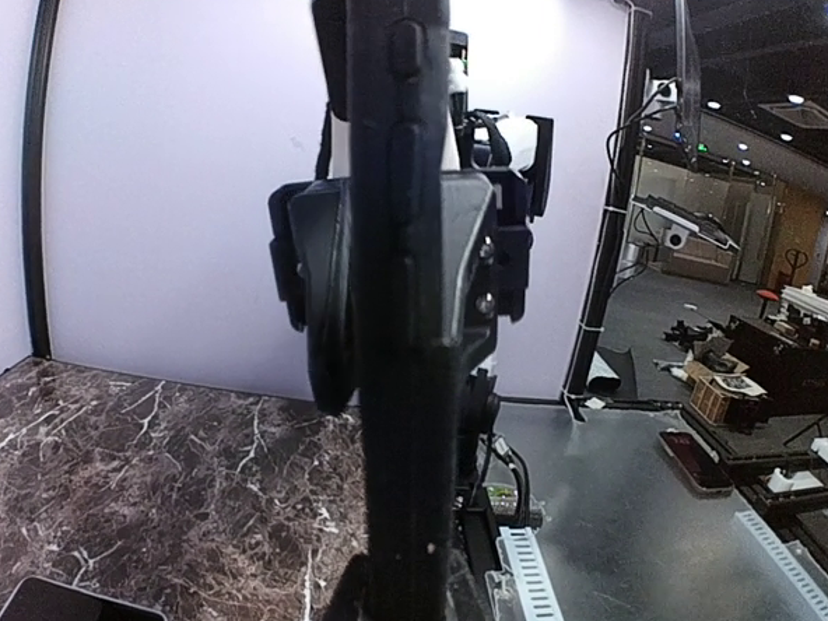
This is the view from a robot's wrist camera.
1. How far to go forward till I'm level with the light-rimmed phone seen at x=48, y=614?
Approximately 8.5 centimeters
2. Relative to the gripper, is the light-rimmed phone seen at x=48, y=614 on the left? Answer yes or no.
Yes
